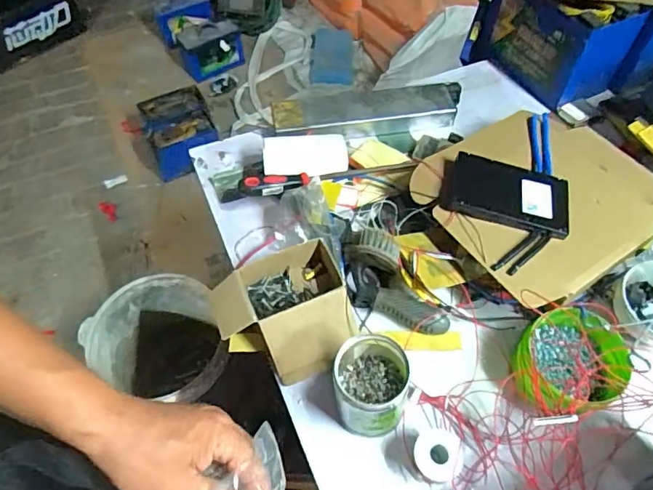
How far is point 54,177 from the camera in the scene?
72.17 inches

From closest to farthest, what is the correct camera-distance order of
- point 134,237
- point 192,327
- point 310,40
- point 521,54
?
1. point 521,54
2. point 192,327
3. point 134,237
4. point 310,40

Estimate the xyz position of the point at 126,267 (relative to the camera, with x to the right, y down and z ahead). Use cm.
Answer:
(-63.3, 7.0, 158.2)

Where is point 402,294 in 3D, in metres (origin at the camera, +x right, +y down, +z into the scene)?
(0.103, 0.067, 0.678)

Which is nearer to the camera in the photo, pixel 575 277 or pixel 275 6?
pixel 575 277

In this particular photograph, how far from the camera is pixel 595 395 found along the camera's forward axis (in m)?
0.574

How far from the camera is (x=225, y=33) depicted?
197.7cm

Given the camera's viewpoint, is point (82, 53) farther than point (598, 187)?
Yes

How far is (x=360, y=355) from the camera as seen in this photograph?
0.605m

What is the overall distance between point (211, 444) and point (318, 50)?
1952mm

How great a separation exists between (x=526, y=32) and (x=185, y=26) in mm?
1589

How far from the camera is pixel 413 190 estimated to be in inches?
28.34

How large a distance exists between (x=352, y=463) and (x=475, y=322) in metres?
0.248

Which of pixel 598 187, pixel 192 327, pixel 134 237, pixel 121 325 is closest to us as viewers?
pixel 598 187

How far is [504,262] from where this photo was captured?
2.100 ft

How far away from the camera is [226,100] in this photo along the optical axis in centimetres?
201.6

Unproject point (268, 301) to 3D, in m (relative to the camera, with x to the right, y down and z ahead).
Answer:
(-0.081, 0.079, 0.704)

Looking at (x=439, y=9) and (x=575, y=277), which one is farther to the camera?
(x=439, y=9)

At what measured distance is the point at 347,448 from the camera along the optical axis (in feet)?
2.006

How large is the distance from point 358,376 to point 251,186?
0.325m

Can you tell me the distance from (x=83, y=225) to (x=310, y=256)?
127.8cm

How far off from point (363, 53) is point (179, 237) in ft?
3.461

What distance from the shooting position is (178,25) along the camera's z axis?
2085 mm
